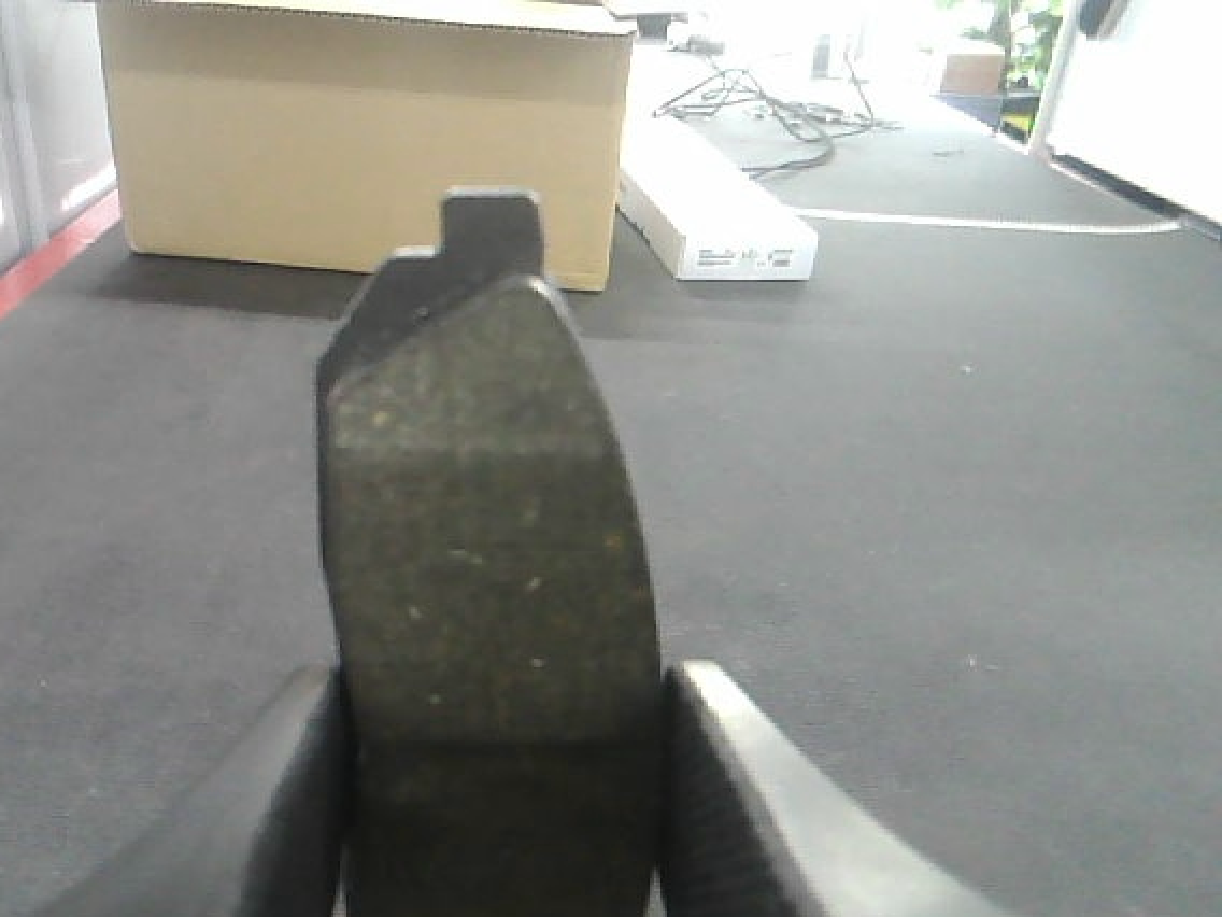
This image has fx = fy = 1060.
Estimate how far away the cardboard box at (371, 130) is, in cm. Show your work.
Physical span ≈ 44.8 cm
Edge pixels: (109, 109), (619, 150)
Apparent span = sqrt((619 - 109)^2 + (150 - 109)^2) = 512 px
Distance from the camera = focal length * physical span / apparent span = 1060 * 44.8 / 512 = 92.8 cm
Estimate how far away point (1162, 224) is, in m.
1.353
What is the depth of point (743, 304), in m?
1.001
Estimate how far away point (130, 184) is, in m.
0.968
